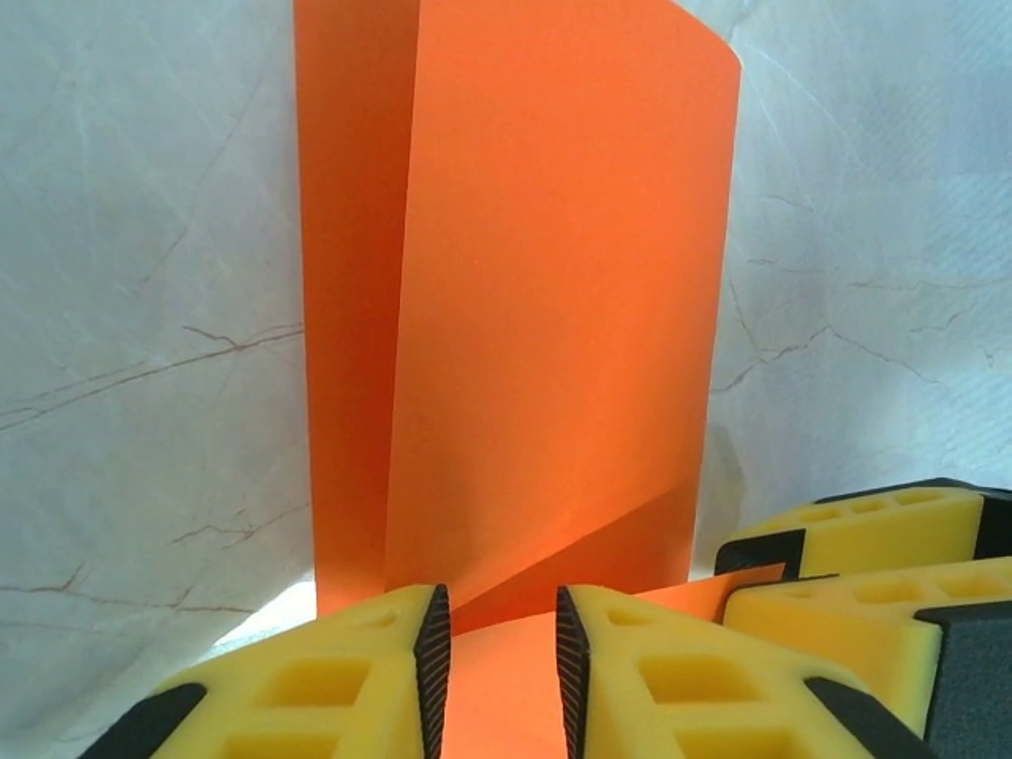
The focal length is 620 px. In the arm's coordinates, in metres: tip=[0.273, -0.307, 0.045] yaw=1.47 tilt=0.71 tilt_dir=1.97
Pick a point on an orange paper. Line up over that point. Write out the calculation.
Orange paper: at (517, 158)
Where the gripper would land: (447, 580)
Error right in the image ≈ 0.014 m
Error up in the image ≈ 0.070 m
Image right, in the arm's axes = (cos(yaw), sin(yaw)) = (cos(1.47), sin(1.47)) = (0.101, 0.995)
Image up, in the arm's axes = (-sin(yaw), cos(yaw)) = (-0.995, 0.101)
Move = error right * image right + error up * image up = 0.014 * (0.101, 0.995) + 0.070 * (-0.995, 0.101) = (-0.068, 0.021) m
Target = tip + move = (0.273, -0.307) + (-0.068, 0.021) = (0.205, -0.286) m
Distance to move = sqrt((-0.068)^2 + 0.021^2) = 0.071 m
Already lined up (within 0.02 m)? 0.071 >= 0.02, so no
